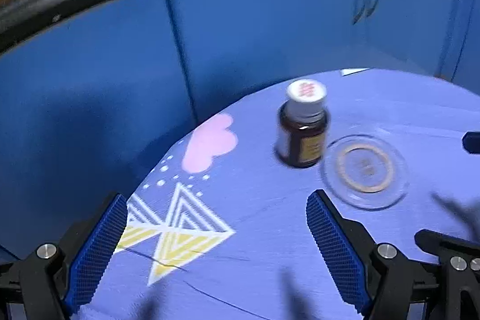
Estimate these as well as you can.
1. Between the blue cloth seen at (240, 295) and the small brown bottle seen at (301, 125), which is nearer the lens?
The blue cloth, by the look of it.
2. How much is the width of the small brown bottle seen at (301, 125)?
Approximately 4.1 cm.
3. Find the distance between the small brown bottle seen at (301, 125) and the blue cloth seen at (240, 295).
approx 13.7 cm
